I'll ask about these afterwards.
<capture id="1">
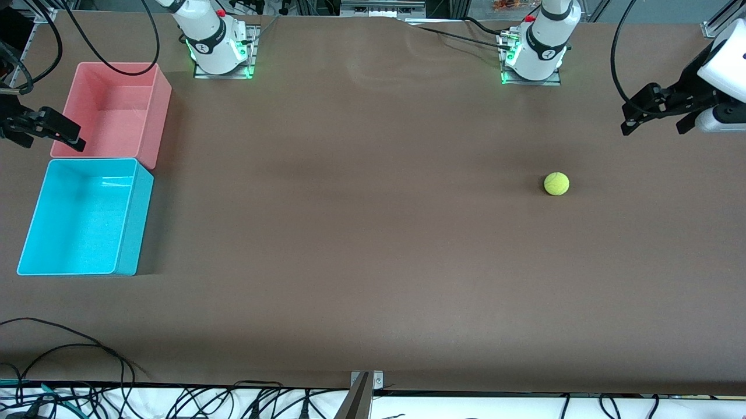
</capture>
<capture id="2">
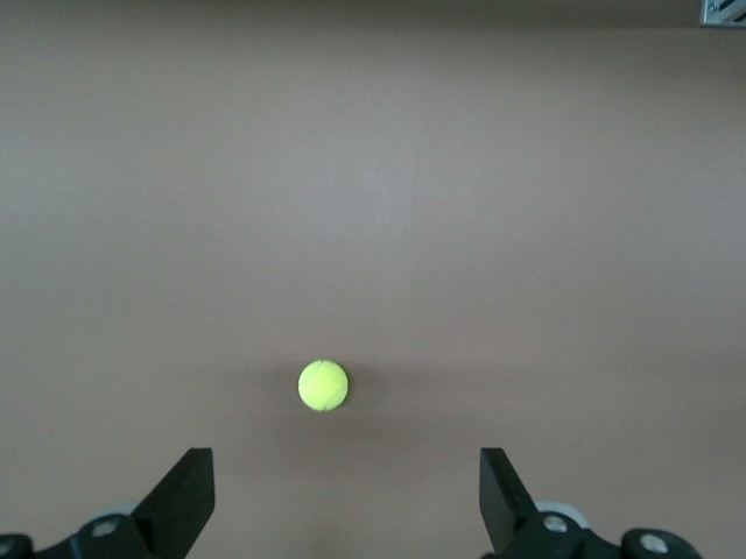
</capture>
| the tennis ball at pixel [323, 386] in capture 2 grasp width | 6.8 centimetres |
